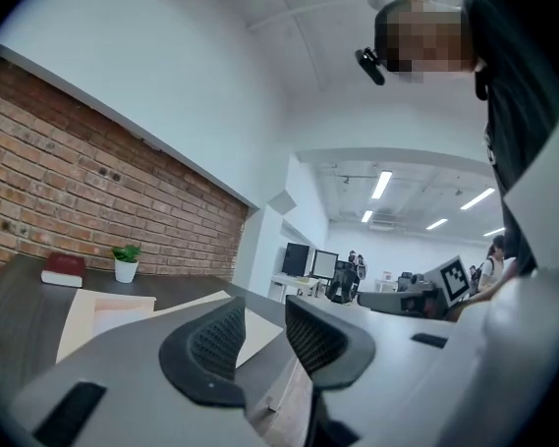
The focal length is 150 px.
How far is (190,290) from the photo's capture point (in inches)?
25.01

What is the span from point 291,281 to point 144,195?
1700 mm

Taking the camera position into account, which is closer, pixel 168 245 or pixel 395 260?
pixel 168 245

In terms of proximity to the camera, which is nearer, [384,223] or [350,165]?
[350,165]

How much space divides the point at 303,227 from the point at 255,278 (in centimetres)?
160.3

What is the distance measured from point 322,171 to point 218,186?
2.736 meters

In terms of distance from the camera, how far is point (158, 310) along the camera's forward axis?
0.352 m

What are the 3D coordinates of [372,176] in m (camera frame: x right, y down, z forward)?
(2.056, -1.035, 2.927)

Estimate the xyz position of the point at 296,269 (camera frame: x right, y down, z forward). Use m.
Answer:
(0.252, 0.679, 2.113)

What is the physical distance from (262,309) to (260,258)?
713 millimetres

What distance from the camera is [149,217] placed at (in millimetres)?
624

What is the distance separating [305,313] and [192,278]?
990mm

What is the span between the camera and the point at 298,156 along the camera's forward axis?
1.598 meters

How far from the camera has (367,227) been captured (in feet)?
16.343

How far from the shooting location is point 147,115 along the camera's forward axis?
1.408 feet

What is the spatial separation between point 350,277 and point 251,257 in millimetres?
2254

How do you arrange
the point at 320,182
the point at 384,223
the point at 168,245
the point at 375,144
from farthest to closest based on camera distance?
the point at 384,223 → the point at 320,182 → the point at 375,144 → the point at 168,245

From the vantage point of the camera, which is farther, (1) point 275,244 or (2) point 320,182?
(2) point 320,182

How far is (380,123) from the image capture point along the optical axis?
1203 mm

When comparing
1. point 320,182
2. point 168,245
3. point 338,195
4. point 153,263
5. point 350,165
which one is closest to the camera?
point 153,263

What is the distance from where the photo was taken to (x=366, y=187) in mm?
3421

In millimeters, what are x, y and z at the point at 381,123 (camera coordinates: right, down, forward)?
(1058, -1019, 1199)

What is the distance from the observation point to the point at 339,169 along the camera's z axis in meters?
3.032
